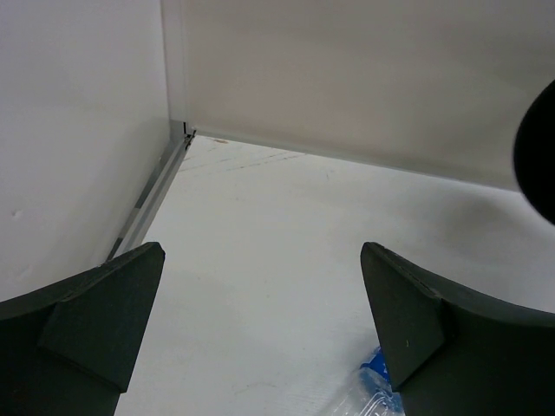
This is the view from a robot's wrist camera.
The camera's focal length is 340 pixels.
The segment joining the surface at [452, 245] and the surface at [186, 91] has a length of 60.9 centimetres.
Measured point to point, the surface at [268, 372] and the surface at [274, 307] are 8.9 centimetres apart.
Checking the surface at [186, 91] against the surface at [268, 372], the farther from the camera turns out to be the surface at [186, 91].
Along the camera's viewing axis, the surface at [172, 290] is 47.5 centimetres out.
